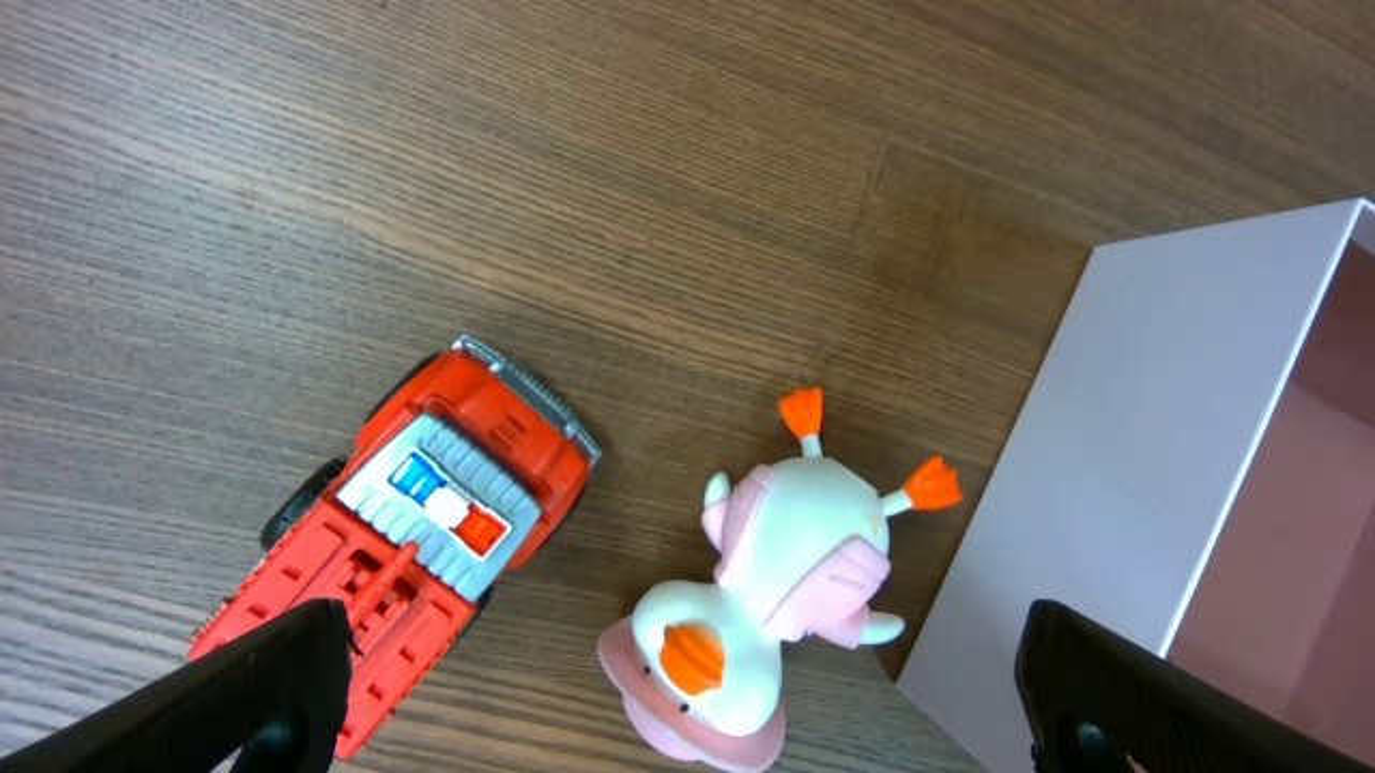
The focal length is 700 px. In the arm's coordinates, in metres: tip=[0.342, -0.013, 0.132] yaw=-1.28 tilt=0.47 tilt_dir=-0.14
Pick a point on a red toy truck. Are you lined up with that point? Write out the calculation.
Red toy truck: at (420, 516)
Where the gripper would land: (595, 475)
Gap right in the image: about -0.046 m
Gap up in the image: about 0.001 m
Image right, in the arm's axes = (cos(yaw), sin(yaw)) = (cos(-1.28), sin(-1.28)) = (0.287, -0.958)
Image up, in the arm's axes = (-sin(yaw), cos(yaw)) = (0.958, 0.287)
Move = gap right * image right + gap up * image up = -0.046 * (0.287, -0.958) + 0.001 * (0.958, 0.287) = (-0.012, 0.044) m
Target = tip + move = (0.342, -0.013) + (-0.012, 0.044) = (0.330, 0.031) m
Length of the move = sqrt((-0.012)^2 + 0.044^2) = 0.046 m
Lined up (within 0.02 m)? 0.046 >= 0.02, so no
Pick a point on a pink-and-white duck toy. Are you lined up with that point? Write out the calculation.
Pink-and-white duck toy: at (776, 591)
Where the gripper would land: (595, 475)
Gap right in the image: about 0.051 m
Gap up in the image: about -0.030 m
Image right, in the arm's axes = (cos(yaw), sin(yaw)) = (cos(-1.28), sin(-1.28)) = (0.287, -0.958)
Image up, in the arm's axes = (-sin(yaw), cos(yaw)) = (0.958, 0.287)
Move = gap right * image right + gap up * image up = 0.051 * (0.287, -0.958) + (-0.030) * (0.958, 0.287) = (-0.014, -0.057) m
Target = tip + move = (0.342, -0.013) + (-0.014, -0.057) = (0.328, -0.070) m
Length of the move = sqrt((-0.014)^2 + (-0.057)^2) = 0.059 m
Lined up (within 0.02 m)? 0.059 >= 0.02, so no
